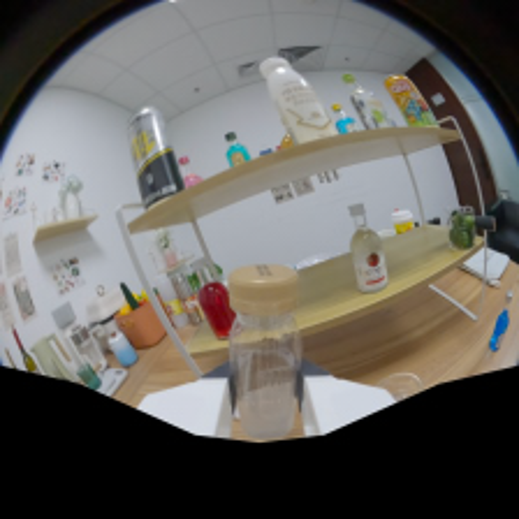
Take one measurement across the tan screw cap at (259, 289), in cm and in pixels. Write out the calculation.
Physical span ≈ 3.1 cm
Edges: (228, 289), (297, 289)
Span in the image = 297 - 228 = 69 px
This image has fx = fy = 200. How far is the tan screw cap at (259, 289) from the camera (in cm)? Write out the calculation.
Depth = focal length · physical span / span in the image = 200 · 3.1 / 69 = 9.0 cm
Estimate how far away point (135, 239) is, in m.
1.175
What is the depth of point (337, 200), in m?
1.880
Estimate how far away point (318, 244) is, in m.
2.008
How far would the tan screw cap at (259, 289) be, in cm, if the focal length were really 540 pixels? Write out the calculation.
Depth = focal length · physical span / span in the image = 540 · 3.1 / 69 = 24.3 cm
